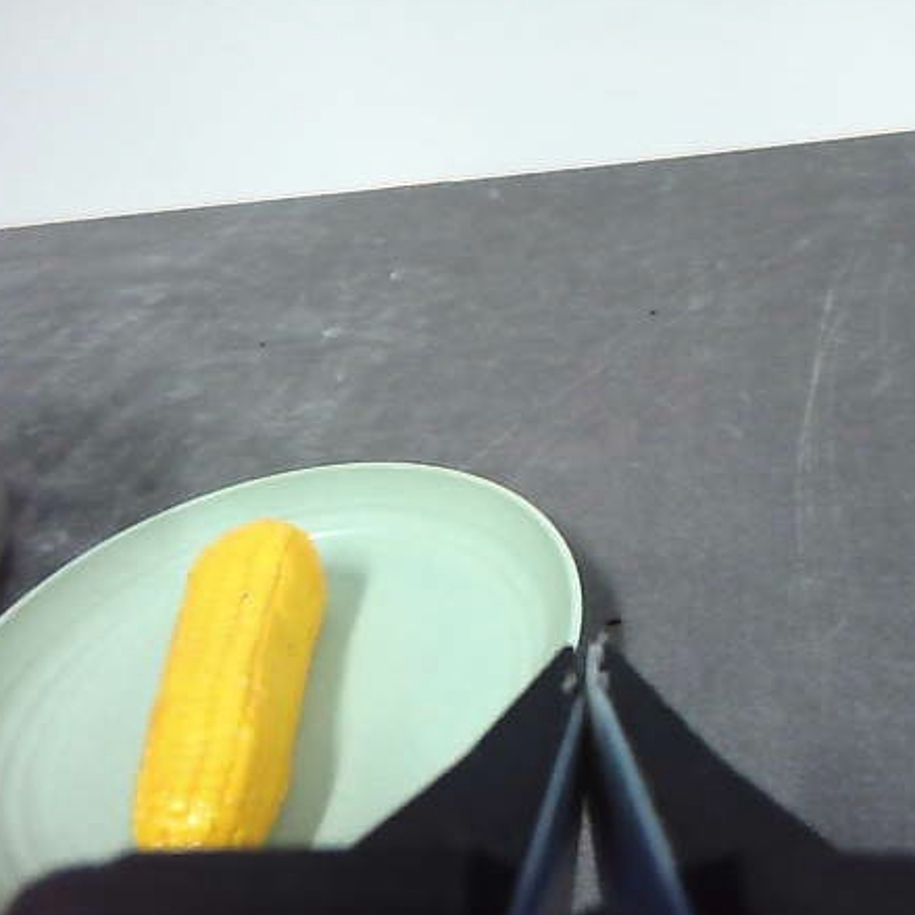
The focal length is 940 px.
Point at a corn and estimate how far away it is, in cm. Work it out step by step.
Pixel: (217, 765)
Opposite edges: (163, 673), (299, 704)
Size in the image = sqrt((299 - 163)**2 + (704 - 673)**2) = 139 px
True size ~ 3.8 cm
Distance from the camera = focal length * true size / size in the image = 940 * 3.8 / 139 = 25.7 cm
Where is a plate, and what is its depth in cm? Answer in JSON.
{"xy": [453, 578], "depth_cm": 33.3}
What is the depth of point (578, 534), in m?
0.36
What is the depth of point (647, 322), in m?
0.50
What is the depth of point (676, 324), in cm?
49.5
